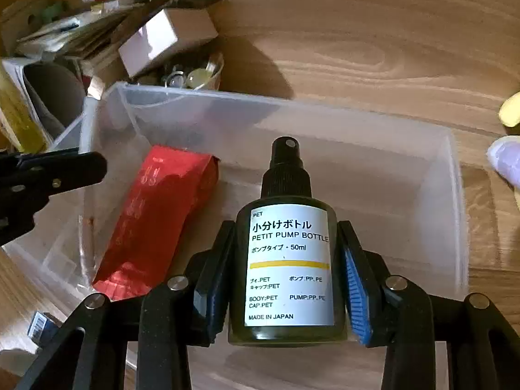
To grab the dark green pump bottle seen at column 287, row 293 from the side while staying clear of the red packet seen at column 175, row 180, approach from its right or left side, camera's view?
=> Right.
Sweeping your gaze from the left side of the picture, which of the red packet seen at column 175, row 180 or the dark green pump bottle seen at column 287, row 293 would you notice earlier?
=> The red packet.
